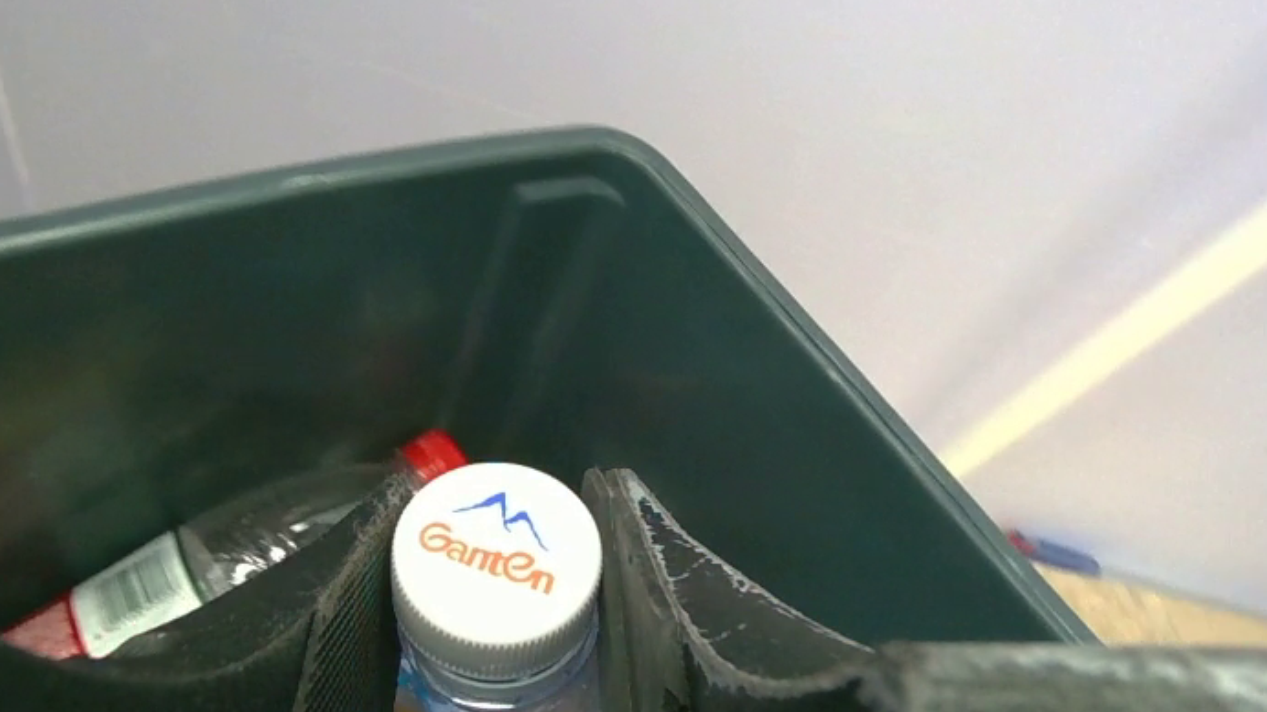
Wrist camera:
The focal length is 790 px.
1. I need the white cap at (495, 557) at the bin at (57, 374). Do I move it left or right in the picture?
left
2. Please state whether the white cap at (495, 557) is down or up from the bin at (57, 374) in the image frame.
down
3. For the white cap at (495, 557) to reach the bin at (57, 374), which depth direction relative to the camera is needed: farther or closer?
farther
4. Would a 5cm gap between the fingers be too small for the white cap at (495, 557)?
No
